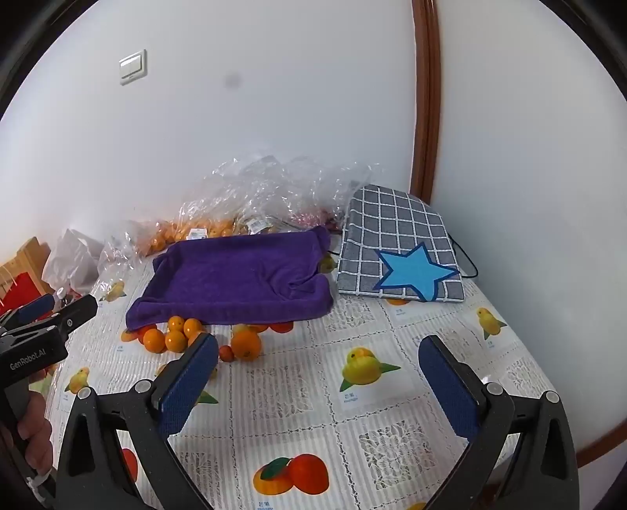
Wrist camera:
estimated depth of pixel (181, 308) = 348 mm.
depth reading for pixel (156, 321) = 357 mm.
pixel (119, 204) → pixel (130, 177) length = 100 mm.
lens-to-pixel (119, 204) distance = 544 mm.
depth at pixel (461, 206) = 552 mm.
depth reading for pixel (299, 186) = 539 mm.
